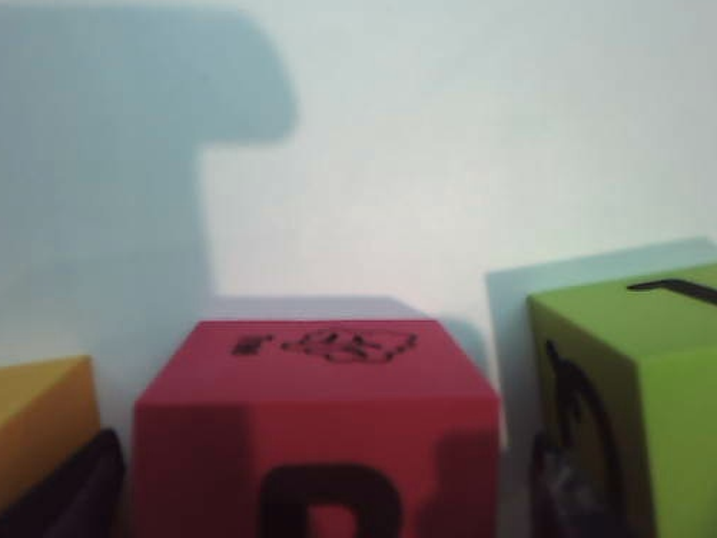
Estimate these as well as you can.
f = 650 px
Question: How long is a straight line from the fingertips to the yellow-orange block (centimetres)? No need to be exact.
Answer: 5cm.

